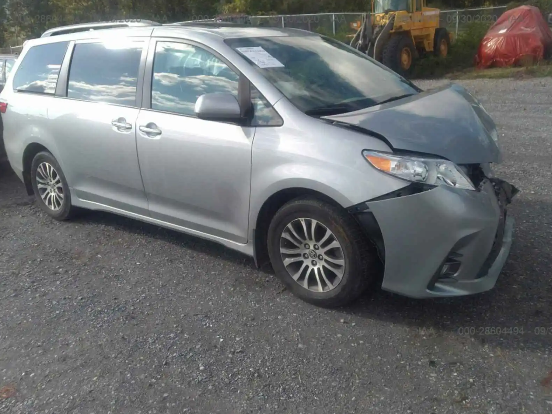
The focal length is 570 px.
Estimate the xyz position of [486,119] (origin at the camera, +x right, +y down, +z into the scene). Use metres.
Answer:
(1.51, -0.63, 4.10)

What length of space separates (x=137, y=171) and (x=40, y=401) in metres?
2.01

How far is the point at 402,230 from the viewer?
131 inches

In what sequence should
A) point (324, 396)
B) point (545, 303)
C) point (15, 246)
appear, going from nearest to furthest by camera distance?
point (324, 396), point (545, 303), point (15, 246)

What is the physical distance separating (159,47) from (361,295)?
96.7 inches

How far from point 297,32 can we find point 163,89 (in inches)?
51.6

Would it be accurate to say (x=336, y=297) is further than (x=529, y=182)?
No

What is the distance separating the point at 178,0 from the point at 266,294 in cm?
3250

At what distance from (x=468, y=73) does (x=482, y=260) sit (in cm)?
1417

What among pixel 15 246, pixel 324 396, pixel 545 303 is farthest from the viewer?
pixel 15 246

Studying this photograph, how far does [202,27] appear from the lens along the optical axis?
4640mm

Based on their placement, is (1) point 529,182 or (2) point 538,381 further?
(1) point 529,182

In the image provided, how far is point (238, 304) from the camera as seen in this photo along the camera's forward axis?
394cm

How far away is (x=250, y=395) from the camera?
3009mm

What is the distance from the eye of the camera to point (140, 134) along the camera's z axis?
4450mm

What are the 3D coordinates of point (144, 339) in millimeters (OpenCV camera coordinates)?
(-826, 831, 3581)

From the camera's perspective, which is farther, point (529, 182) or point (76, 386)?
point (529, 182)

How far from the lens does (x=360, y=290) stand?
3.62 meters

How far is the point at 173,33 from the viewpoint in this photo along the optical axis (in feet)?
14.4

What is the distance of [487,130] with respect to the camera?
3892 millimetres

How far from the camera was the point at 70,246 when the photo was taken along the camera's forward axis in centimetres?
514

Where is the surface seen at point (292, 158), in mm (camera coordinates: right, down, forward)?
(108, -309, 3637)

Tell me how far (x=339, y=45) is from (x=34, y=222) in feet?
11.7
